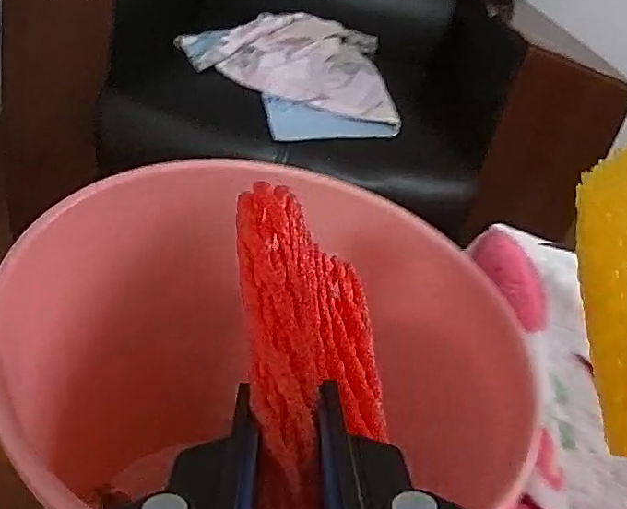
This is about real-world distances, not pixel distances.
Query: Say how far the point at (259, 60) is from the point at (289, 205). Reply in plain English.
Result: Looks like 0.733 m.
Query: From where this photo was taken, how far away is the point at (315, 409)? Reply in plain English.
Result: 0.111 m, roughly.
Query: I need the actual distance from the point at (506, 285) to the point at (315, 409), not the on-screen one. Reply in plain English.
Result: Around 0.232 m, point to point.
